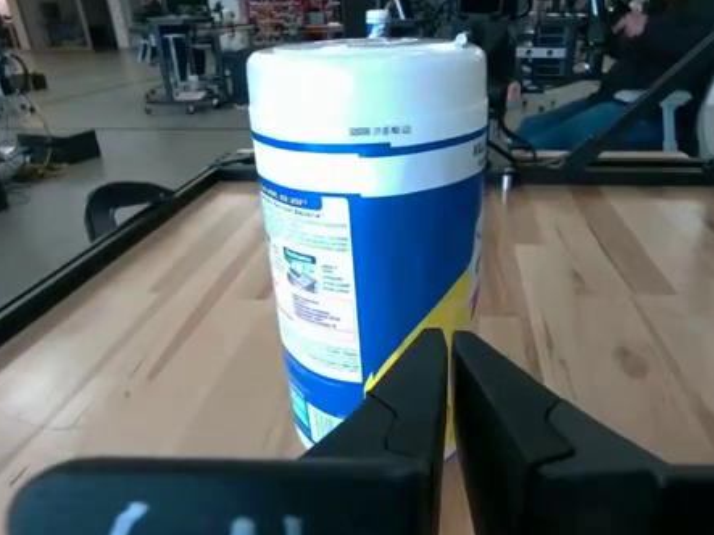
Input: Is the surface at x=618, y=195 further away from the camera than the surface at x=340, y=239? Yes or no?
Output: yes
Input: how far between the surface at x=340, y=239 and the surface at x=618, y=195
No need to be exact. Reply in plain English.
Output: Best guess: 0.61 metres.
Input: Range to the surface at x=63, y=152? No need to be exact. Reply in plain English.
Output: That's 4.29 metres.
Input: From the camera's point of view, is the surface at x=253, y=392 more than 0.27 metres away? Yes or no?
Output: yes
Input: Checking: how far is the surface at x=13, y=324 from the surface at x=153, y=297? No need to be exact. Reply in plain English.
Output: Best guess: 0.11 metres.
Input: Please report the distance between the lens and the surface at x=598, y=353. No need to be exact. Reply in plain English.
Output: It's roughly 0.38 metres from the lens.
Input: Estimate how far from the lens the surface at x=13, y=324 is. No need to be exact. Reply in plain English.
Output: The surface at x=13, y=324 sits about 0.46 metres away.
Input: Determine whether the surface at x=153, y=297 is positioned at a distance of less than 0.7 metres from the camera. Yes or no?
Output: yes
